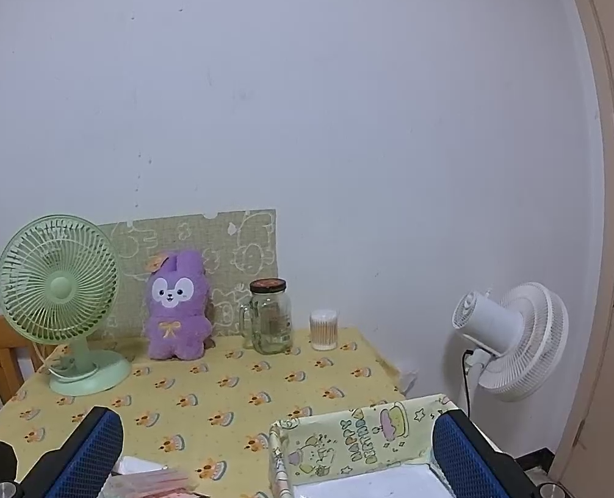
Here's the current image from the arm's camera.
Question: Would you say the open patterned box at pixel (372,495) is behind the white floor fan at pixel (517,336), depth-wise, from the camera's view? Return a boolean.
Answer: False

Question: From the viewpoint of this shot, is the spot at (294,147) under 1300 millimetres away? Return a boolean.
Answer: True

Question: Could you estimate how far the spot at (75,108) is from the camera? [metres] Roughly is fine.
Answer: 0.70 metres.

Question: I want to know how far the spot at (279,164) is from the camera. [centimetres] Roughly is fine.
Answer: 81 centimetres.

